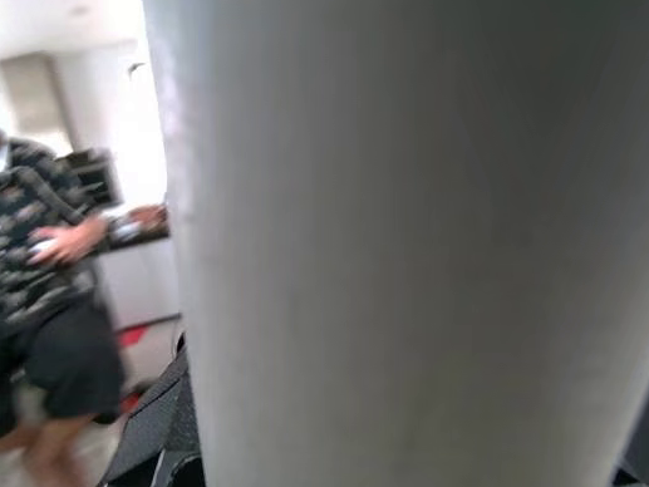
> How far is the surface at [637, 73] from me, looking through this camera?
4.3 cm.
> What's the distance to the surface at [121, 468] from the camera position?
6.4 cm.
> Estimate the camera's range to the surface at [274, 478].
6.0 cm.
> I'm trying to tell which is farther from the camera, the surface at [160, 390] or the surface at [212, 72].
The surface at [160, 390].
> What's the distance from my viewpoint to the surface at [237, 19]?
4.4 cm.
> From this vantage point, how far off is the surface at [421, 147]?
4.4 cm.
